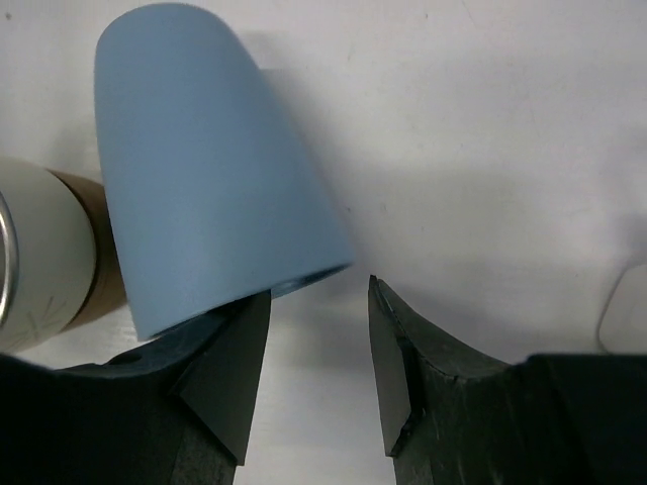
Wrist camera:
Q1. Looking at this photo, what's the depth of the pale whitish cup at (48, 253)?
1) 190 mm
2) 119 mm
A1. 2

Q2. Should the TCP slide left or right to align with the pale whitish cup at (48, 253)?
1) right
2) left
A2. 2

